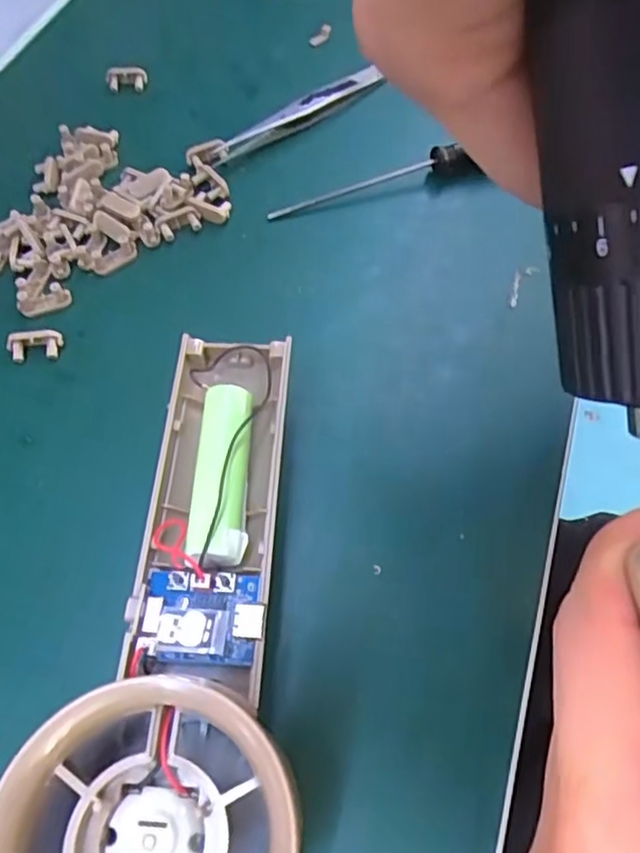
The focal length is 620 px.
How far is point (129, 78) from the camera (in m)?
0.298
